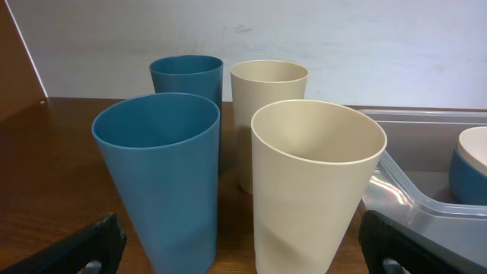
### Before grasping the blue cup at 156,130, does the gripper need to go left? Answer yes or no.
Yes

### To get my fingers lined up with the blue bowl at 467,179, which way and how far do I move sideways, in cm? A rough figure will do. Number only. Positive means right.
28

### From the fingertips, how far forward (along the gripper axis) is the blue bowl at 467,179, in cm? A rough figure will do. Number only.
18

